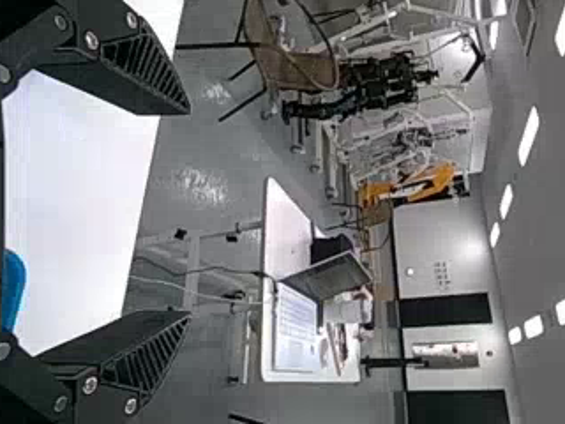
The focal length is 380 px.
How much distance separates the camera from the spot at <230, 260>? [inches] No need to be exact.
92 in.
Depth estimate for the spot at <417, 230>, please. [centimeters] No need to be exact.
726 cm.
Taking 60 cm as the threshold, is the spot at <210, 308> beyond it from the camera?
Yep.
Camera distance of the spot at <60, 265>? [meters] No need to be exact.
0.45 m.
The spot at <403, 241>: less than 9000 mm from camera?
Yep.
